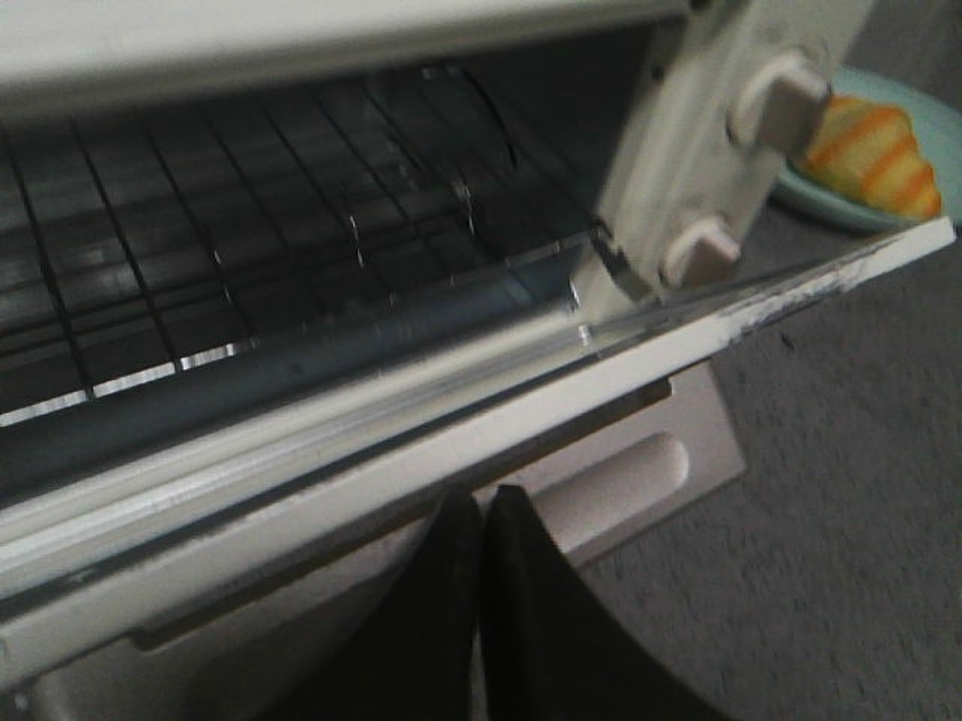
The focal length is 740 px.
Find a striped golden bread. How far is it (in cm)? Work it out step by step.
Pixel: (863, 150)
Edges: (860, 201), (904, 113)
Size in pixels = √((904 - 860)² + (201 - 113)²) = 98 px
Actual size ≈ 6.2 cm
Distance = focal length × actual size / size in pixels = 740 × 6.2 / 98 = 46.8 cm
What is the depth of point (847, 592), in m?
0.29
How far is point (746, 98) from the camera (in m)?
0.24
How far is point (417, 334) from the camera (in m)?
0.32
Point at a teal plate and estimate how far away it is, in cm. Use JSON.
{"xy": [937, 123], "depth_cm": 53.4}
